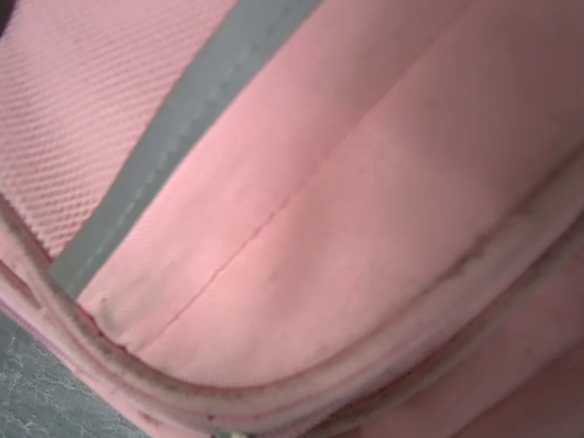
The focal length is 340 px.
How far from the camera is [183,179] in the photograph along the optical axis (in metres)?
0.066

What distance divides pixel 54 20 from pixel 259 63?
51 mm

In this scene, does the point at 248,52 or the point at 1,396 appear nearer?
the point at 248,52

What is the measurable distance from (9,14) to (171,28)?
40mm

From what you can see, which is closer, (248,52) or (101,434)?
(248,52)

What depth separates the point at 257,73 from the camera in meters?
0.065

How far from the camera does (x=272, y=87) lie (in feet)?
0.215

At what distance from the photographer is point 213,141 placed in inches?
2.58

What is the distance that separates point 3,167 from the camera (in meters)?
0.073

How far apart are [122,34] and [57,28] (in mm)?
17

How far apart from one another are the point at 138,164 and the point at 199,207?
0.051ft

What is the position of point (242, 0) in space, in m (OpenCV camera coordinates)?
(-0.010, -0.039, 0.066)

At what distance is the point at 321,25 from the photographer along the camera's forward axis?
66 millimetres

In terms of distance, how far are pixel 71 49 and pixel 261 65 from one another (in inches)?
1.79

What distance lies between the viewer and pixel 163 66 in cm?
7.1

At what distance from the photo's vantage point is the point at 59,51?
73 mm

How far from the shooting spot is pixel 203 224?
6.8 cm

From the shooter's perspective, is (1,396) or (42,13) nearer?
(42,13)

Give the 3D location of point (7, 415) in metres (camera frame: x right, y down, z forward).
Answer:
(-0.171, 0.110, 0.179)

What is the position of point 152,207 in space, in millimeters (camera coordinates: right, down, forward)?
(-29, -2, 67)

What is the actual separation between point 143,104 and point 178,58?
0.039 feet
